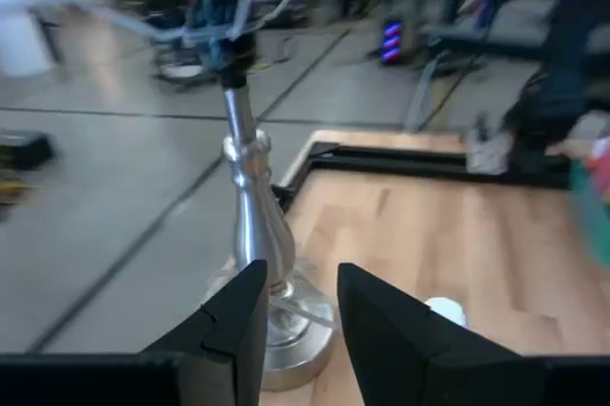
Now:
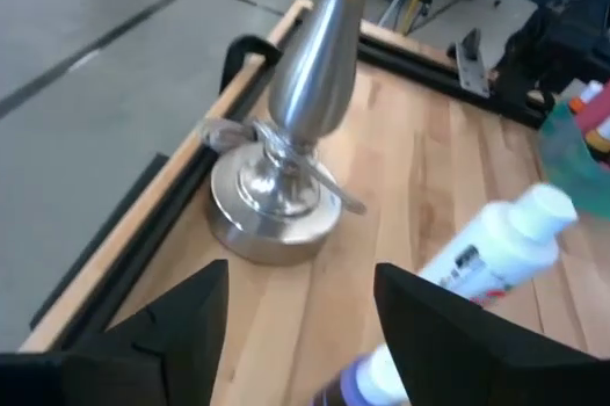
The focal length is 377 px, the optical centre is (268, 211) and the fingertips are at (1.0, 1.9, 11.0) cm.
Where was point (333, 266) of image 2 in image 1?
[334, 384]
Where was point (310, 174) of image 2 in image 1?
[290, 306]
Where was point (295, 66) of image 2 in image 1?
[241, 234]
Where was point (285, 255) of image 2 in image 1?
[286, 380]
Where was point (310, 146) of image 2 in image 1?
[280, 286]
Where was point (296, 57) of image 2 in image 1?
[240, 227]
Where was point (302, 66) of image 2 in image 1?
[245, 234]
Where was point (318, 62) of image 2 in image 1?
[254, 229]
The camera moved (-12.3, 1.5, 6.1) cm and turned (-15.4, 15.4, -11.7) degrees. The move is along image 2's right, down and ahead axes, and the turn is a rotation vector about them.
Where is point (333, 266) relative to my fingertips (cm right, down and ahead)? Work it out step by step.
Match in image 1: (334, 384)
Lens distortion: small
With the camera's turn undone = (334, 384) rotated by (15.4, -15.4, 11.7) degrees = (207, 271)
Disparity in x = 207 − 333 = -126 px
Pixels from centre = 207 − 268 = -61 px
Depth = (focal length × move right − pixels from centre × move ahead) / disparity = (377 × (-12.3) − (-61) × 6.1) / (-126) = (-4637.1 − (-372.1)) / (-126) = -4265 / (-126) = 33.8 cm
Right of the camera = (x − centre x) × depth / focal length = (333 − 268) × 33.8 / 377 = 5.8 cm
Down from the camera = (y − centre y) × depth / focal length = (266 − 211) × 33.8 / 377 = 4.9 cm
Offset = (right, down, depth) − fingertips = (5.8, 4.9, 33.8) − (1.0, 1.9, 11.0) = (4.8, 3.0, 22.8) cm
Between the fingers? no
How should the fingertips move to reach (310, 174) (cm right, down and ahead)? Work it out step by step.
Match in image 1: (290, 306)
Lens distortion: small
With the camera's turn undone = (290, 306) rotated by (15.4, -15.4, 11.7) degrees = (179, 196)
Disparity in x = 179 − 310 = -131 px
Pixels from centre = 179 − 268 = -89 px
Depth = (focal length × move right − pixels from centre × move ahead) / disparity = (377 × (-12.3) − (-89) × 6.1) / (-131) = (-4637.1 − (-542.9)) / (-131) = -4094.2 / (-131) = 31.3 cm
Right of the camera = (x − centre x) × depth / focal length = (310 − 268) × 31.3 / 377 = 3.5 cm
Down from the camera = (y − centre y) × depth / focal length = (174 − 211) × 31.3 / 377 = -3.1 cm
Offset = (right, down, depth) − fingertips = (3.5, -3.1, 31.3) − (1.0, 1.9, 11.0) = (2.5, -5.0, 20.3) cm
Between the fingers? no
